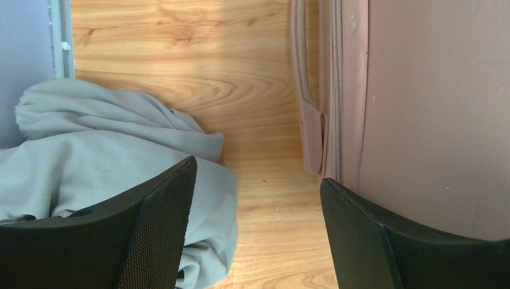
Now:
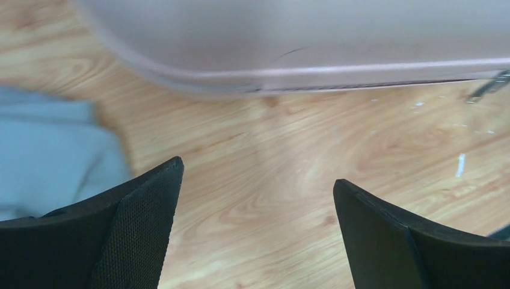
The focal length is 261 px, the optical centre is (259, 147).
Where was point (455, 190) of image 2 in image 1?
out of view
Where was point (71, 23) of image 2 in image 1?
[223, 46]
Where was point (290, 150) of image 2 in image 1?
hidden
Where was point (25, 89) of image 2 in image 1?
[164, 99]
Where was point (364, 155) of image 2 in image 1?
hidden
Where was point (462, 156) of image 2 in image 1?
out of view
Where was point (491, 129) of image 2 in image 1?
out of view
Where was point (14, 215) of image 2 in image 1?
hidden
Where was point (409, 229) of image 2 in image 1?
on the gripper
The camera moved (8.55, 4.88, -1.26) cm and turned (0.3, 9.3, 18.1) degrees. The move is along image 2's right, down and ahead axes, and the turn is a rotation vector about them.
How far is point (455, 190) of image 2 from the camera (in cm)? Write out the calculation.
Same point in image 1: out of view, so can't triangulate
Estimated depth ~ 35.7 cm
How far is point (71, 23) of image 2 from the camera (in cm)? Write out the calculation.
Same point in image 1: (223, 46)
Lens distortion: small
Corrected for the turn = (223, 46) rotated by (-0.3, -9.3, -18.1) degrees = (148, 67)
Shift in x = 148 - 71 = 77 px
Pixels from centre = 148 - 259 = -111 px
Depth = (focal length * move right - pixels from centre * move ahead) / shift = (261 * 8.55 - (-111) * (-1.26)) / 77 = (2231.55 - 139.86) / 77 = 2091.69 / 77 = 27.2 cm
